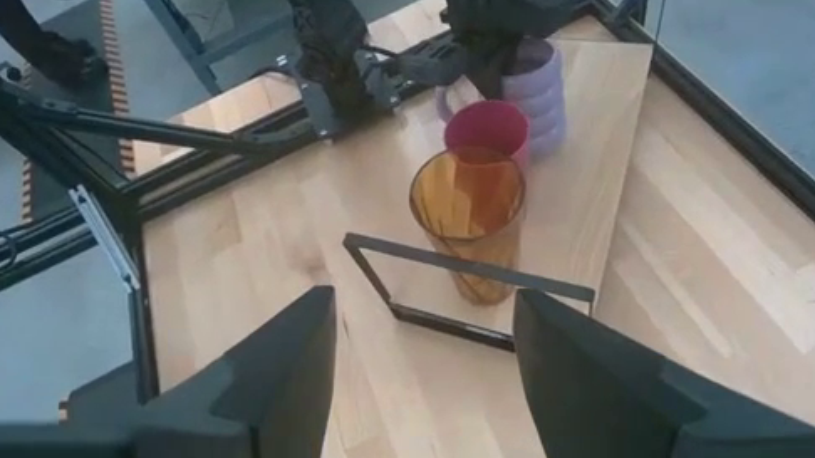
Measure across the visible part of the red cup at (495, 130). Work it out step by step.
Real span: about 7.4 cm
Edge pixels: (451, 118), (529, 140)
Apparent span = sqrt((529 - 451)^2 + (140 - 118)^2) = 81 px
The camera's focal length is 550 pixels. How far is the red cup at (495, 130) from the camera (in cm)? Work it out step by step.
Distance from the camera = focal length * real span / apparent span = 550 * 7.4 / 81 = 50.2 cm
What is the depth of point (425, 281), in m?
0.58
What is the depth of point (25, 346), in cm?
187.0
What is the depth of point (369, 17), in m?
2.30
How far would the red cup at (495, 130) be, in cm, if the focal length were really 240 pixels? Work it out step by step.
Distance from the camera = focal length * real span / apparent span = 240 * 7.4 / 81 = 21.9 cm
